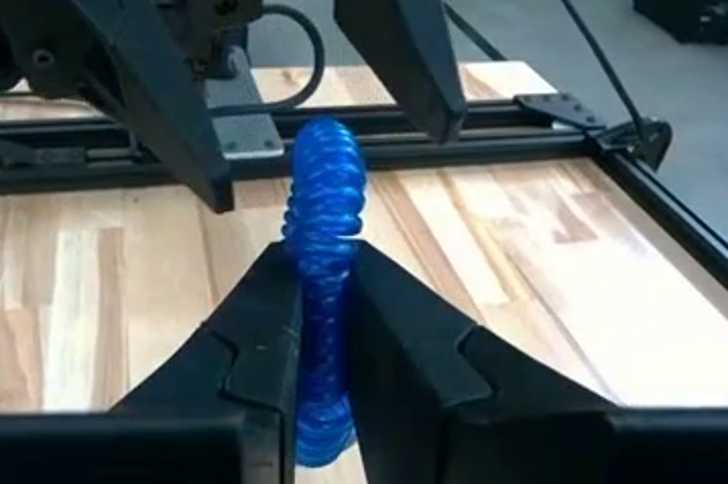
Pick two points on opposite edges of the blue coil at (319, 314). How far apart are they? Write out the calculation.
Physical span ~ 5.3 cm
Opposite edges: (313, 467), (328, 119)
Apparent span = sqrt((328 - 313)**2 + (467 - 119)**2) = 348 px
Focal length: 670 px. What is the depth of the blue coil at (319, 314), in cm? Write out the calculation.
Depth = focal length * physical span / apparent span = 670 * 5.3 / 348 = 10.2 cm
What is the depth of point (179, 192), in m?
0.500
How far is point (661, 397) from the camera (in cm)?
37.5
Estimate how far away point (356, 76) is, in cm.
66.3
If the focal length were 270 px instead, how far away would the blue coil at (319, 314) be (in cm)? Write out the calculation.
Depth = focal length * physical span / apparent span = 270 * 5.3 / 348 = 4.1 cm
